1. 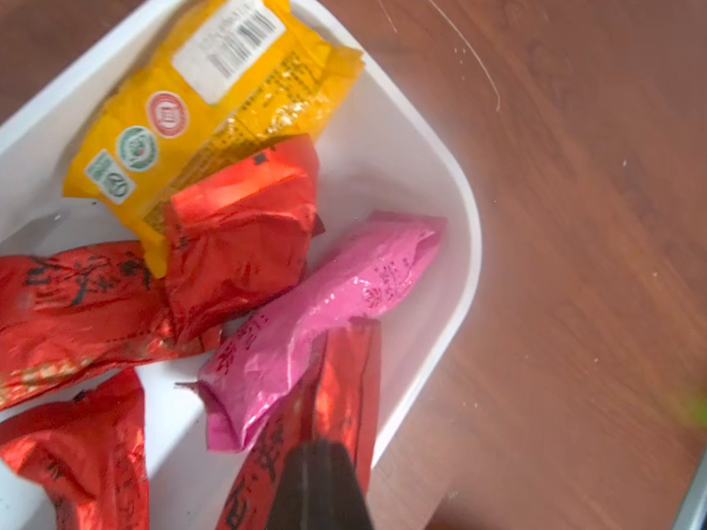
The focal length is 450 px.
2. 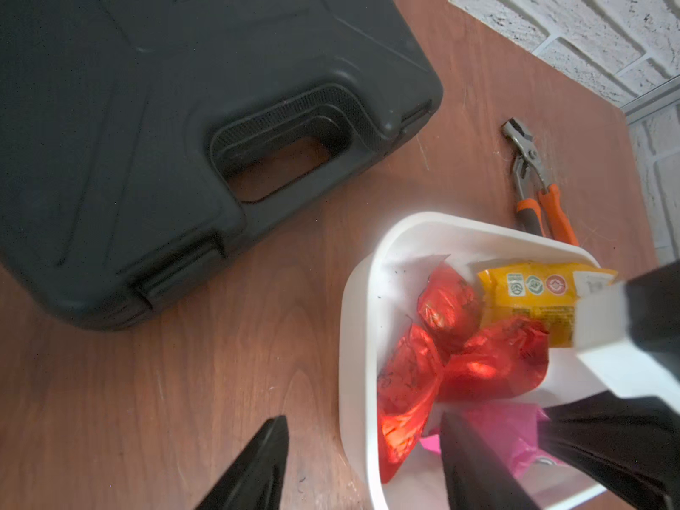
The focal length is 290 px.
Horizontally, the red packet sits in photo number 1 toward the left.
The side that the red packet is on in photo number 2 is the right.
